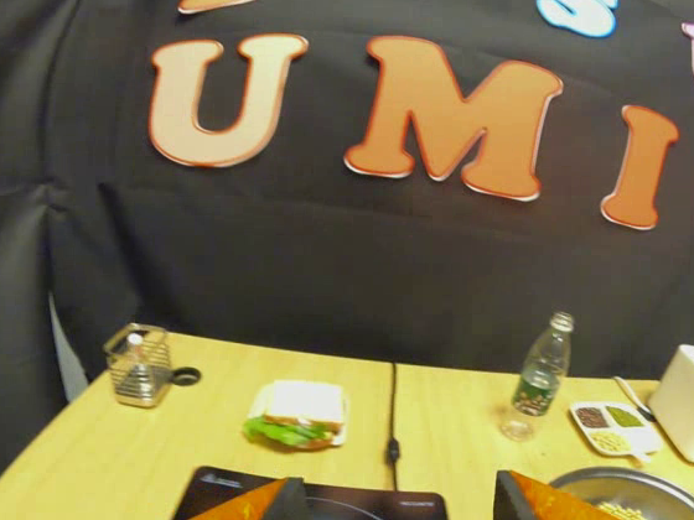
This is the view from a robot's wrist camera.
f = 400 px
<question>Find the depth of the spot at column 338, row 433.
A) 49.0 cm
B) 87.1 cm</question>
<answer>A</answer>
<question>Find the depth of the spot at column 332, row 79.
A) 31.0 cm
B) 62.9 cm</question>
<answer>B</answer>
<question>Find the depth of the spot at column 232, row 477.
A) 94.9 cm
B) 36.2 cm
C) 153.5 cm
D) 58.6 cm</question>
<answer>B</answer>
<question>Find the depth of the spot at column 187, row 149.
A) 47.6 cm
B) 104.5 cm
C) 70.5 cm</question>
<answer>C</answer>
